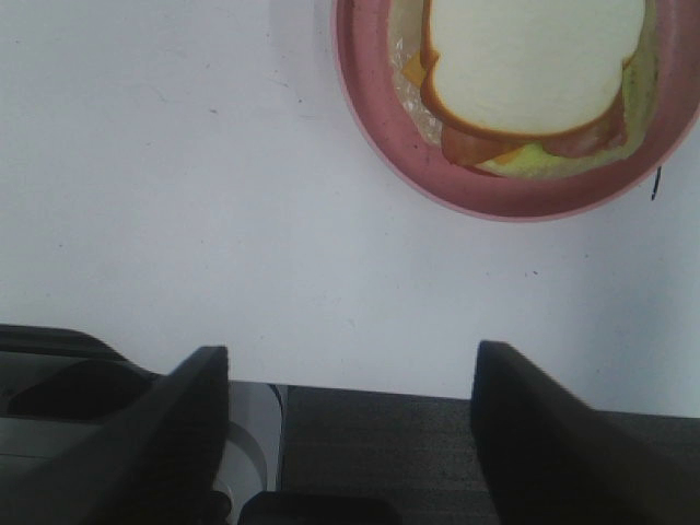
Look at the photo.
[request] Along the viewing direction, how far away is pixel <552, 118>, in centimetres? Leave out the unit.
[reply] 27.3
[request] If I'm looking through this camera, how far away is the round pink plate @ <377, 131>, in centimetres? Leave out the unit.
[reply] 31.0
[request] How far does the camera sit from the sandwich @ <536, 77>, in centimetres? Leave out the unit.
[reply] 27.0
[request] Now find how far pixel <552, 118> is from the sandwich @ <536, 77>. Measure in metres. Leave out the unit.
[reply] 0.022
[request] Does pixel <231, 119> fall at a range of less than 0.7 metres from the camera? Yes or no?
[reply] yes
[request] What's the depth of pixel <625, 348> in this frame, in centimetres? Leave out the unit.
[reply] 34.5
